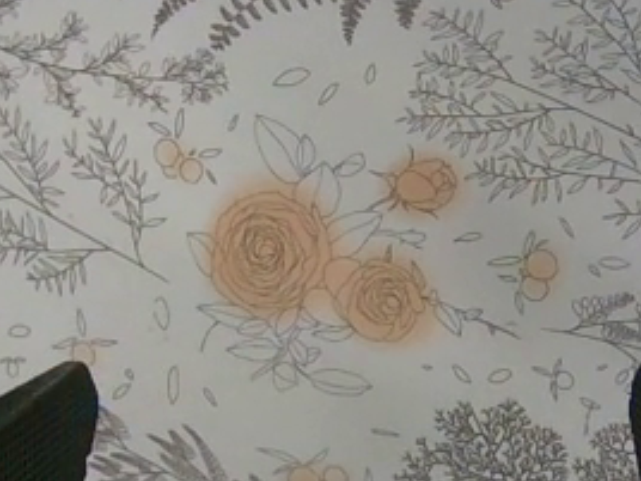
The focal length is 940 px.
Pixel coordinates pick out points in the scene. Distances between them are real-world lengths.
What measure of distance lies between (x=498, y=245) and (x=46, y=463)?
0.192m

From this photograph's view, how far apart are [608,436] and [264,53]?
0.165 m

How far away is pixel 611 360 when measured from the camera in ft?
0.940

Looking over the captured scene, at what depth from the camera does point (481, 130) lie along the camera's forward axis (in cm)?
29.3

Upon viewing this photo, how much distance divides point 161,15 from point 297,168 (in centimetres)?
7.0

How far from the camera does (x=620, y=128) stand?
28.3cm

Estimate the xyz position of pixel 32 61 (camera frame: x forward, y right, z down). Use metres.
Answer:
(0.332, -0.099, -0.062)

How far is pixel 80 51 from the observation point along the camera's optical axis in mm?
327

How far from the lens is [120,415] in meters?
0.329

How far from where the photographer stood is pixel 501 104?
29.2 centimetres

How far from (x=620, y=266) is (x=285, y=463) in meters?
0.127

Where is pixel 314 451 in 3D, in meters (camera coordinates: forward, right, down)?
(0.312, -0.002, 0.070)

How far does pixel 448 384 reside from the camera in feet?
0.983

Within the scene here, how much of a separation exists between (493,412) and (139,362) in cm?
12.2

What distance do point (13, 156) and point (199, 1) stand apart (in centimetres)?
8.6

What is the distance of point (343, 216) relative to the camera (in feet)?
1.004

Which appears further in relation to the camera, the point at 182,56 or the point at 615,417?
the point at 182,56

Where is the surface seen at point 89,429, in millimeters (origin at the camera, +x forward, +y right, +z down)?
(148, -36, 30)

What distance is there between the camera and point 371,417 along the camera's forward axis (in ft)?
1.006

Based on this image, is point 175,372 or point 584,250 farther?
point 175,372
